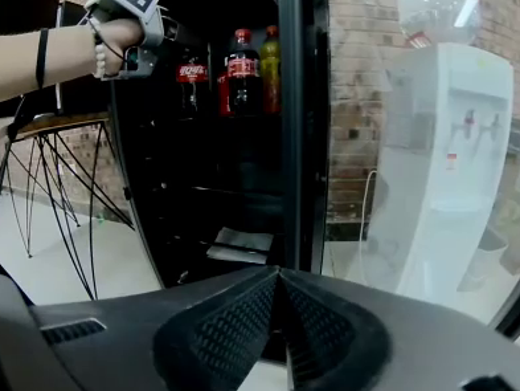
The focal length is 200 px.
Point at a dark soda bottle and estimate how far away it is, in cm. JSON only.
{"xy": [241, 62], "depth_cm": 33.3}
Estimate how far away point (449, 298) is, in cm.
66.2
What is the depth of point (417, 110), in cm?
53.3
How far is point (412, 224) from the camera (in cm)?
57.4
